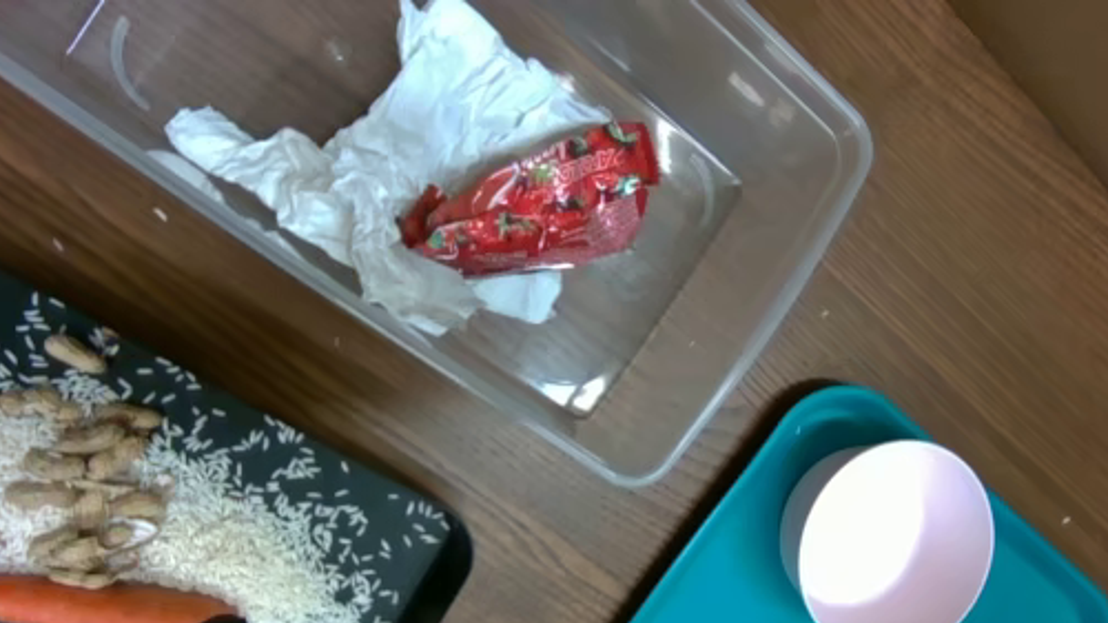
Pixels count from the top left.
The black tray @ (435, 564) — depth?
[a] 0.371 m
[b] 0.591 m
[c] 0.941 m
a
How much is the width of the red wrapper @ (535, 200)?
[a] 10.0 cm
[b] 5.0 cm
b
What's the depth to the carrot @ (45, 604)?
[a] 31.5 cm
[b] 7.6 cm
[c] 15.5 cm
a
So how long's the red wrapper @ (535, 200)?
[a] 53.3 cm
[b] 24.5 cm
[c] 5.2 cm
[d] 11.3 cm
d
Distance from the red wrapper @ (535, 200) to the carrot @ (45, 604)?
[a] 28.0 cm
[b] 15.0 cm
a
